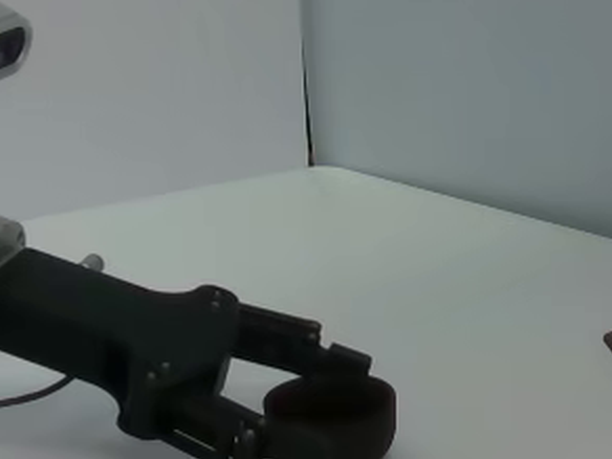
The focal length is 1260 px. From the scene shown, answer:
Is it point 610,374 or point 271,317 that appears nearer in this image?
point 271,317

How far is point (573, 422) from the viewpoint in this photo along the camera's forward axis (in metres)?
0.522

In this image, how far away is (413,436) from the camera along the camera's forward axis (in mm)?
514

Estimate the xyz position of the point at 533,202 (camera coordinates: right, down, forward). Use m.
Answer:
(0.151, -0.018, 0.845)

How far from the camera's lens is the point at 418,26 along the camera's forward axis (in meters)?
0.900

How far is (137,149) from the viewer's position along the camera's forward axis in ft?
3.141

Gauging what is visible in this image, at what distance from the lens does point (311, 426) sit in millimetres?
475

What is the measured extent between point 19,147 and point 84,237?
0.316ft

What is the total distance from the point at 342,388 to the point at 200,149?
51.5cm

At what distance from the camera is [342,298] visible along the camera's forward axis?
69.9 centimetres

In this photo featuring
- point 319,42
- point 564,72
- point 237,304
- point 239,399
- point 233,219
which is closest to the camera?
point 237,304

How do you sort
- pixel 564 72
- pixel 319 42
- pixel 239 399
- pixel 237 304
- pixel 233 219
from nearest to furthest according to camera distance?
pixel 237 304 → pixel 239 399 → pixel 564 72 → pixel 233 219 → pixel 319 42

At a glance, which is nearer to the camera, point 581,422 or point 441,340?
point 581,422

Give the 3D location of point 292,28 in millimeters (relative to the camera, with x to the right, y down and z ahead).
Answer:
(-11, -161, 1006)

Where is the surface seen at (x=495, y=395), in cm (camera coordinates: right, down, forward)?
(8.2, 7.2, 55.4)

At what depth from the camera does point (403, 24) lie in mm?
913

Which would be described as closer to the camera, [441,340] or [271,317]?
[271,317]

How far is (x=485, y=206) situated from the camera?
88.3cm

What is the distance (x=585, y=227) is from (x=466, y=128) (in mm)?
121

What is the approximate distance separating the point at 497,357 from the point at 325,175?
0.436 metres

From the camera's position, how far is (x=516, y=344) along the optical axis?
2.014ft

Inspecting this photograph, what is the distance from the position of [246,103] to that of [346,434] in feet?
1.843

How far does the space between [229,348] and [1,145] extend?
1.529ft
